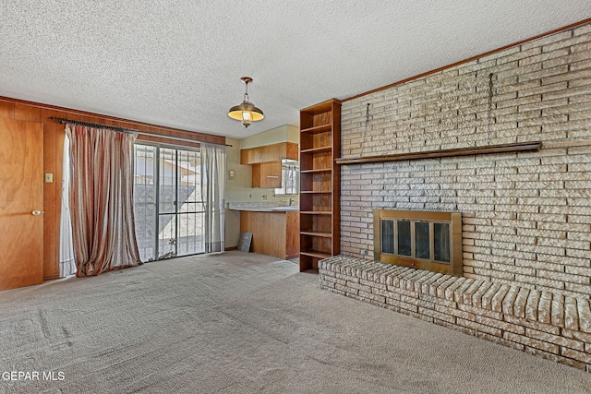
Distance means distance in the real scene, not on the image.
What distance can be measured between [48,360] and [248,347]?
1.48m

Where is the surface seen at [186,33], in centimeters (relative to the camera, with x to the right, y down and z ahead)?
(-93, -139, 237)

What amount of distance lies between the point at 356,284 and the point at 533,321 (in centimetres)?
157

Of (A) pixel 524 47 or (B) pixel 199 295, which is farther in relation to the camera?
(B) pixel 199 295

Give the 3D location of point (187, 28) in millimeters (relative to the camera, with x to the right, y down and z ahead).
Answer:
(-888, -1396, 2295)

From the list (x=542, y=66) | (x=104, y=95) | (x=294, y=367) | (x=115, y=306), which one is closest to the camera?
(x=294, y=367)

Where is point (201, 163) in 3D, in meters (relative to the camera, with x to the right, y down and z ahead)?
(-1.96, -0.69, 5.80)

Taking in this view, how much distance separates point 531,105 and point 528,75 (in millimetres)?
290

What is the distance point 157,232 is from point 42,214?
1.69 m

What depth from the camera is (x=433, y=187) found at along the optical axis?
10.5 ft

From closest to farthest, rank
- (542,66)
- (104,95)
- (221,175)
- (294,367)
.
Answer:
(294,367) → (542,66) → (104,95) → (221,175)

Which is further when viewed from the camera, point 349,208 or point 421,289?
point 349,208

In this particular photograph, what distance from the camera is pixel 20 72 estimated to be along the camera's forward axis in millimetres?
2986

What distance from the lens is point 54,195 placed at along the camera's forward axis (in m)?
4.16

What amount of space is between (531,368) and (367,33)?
9.35ft

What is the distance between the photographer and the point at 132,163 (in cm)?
482

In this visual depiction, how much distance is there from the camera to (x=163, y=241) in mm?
5375

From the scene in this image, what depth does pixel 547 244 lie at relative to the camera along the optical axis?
8.04 ft

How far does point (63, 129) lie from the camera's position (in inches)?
167

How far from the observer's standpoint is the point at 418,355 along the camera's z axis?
210 centimetres

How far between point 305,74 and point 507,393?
3.24 m

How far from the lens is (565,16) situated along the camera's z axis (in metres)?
2.22

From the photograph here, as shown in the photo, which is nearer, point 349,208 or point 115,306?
point 115,306
